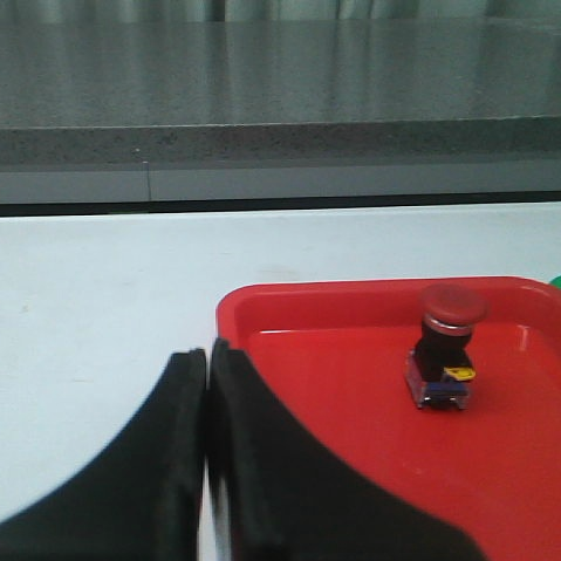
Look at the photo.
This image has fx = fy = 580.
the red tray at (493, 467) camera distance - 333 mm
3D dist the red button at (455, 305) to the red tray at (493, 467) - 94 mm
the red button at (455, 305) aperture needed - 36 mm
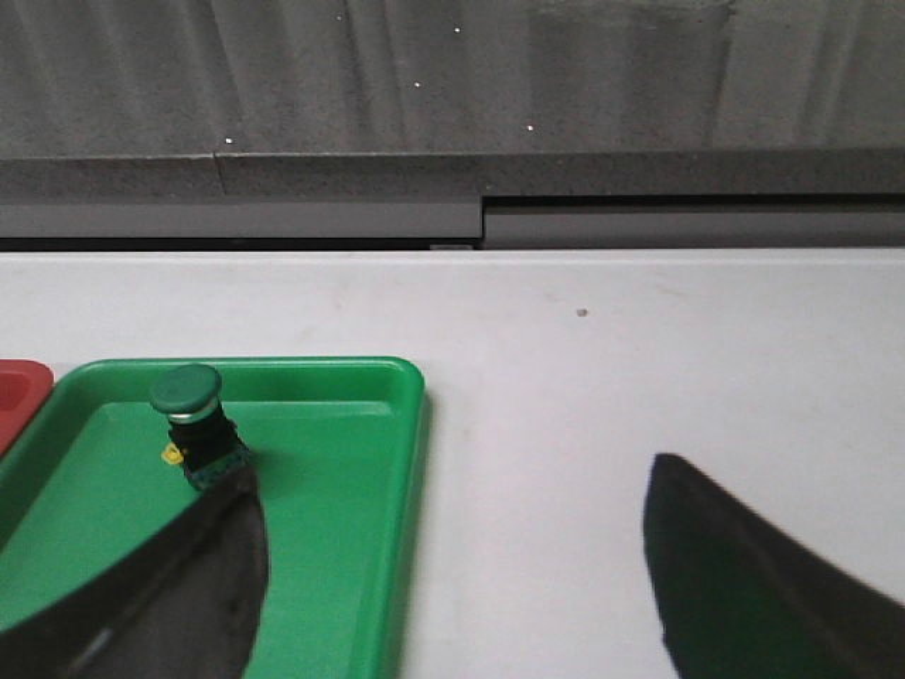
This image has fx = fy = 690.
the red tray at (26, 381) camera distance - 481 mm
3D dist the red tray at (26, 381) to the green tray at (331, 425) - 215 mm
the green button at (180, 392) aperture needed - 37 mm
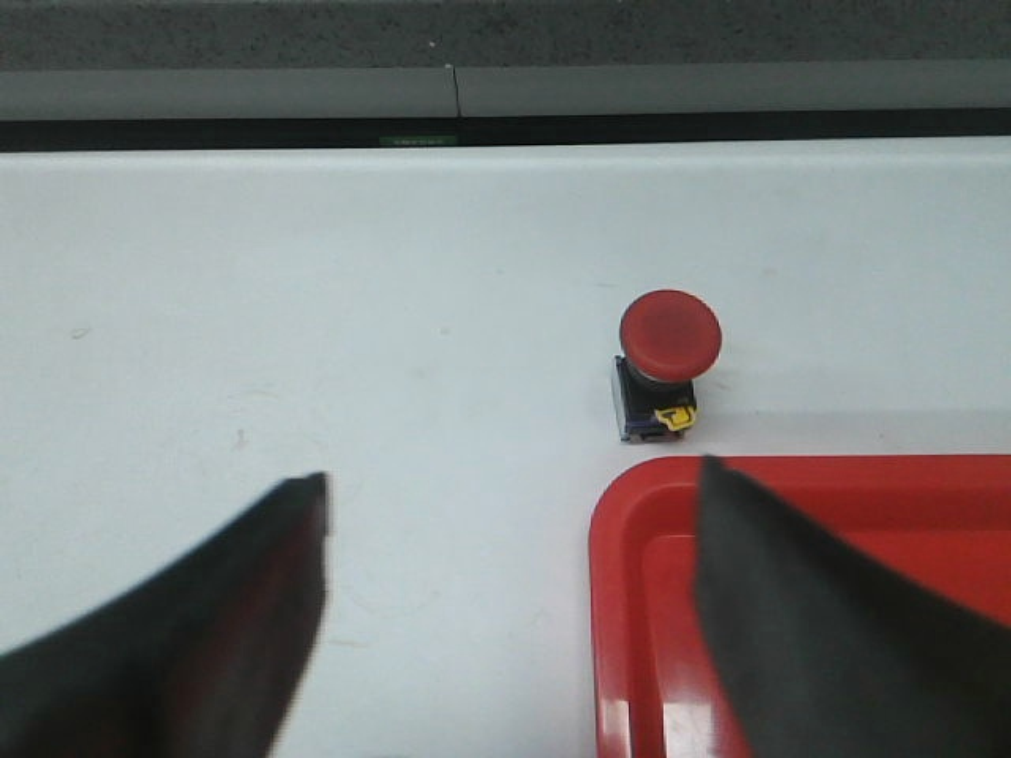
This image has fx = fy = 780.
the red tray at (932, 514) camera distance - 302 mm
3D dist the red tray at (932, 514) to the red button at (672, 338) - 125 mm
